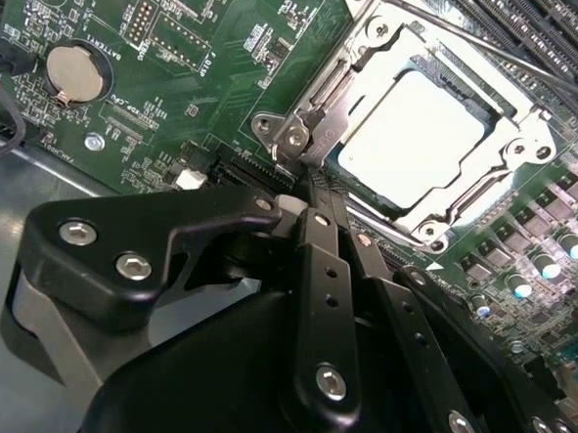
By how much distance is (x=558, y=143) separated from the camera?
0.147 m

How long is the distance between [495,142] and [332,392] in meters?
0.119

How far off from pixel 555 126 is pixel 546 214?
3.8 cm

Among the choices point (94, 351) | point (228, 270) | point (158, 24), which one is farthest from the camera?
point (158, 24)

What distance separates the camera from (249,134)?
15.2 cm

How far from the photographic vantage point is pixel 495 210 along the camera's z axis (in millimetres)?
163

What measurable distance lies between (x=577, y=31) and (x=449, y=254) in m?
0.096

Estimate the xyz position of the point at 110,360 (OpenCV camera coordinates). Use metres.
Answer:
(-0.029, 0.024, 0.063)

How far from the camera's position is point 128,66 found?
0.141m

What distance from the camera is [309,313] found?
7.5cm

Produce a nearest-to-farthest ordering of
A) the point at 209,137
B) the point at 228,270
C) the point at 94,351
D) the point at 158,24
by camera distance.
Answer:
the point at 94,351, the point at 228,270, the point at 158,24, the point at 209,137

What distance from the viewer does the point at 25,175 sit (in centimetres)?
14.9

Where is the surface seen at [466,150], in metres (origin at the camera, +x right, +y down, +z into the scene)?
(0.066, -0.025, 0.144)

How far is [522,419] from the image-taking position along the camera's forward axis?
0.252ft

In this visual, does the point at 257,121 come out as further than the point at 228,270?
Yes

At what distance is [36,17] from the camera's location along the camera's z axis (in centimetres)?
13.4

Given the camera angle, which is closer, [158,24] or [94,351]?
[94,351]

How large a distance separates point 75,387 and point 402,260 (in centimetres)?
14.5

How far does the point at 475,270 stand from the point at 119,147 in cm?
16.1

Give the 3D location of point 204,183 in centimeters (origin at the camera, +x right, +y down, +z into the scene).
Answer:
(-3.2, -1.3, 14.8)

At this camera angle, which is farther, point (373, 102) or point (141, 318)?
point (373, 102)

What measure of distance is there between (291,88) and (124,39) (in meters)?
0.061

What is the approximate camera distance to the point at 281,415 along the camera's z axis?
0.061 meters
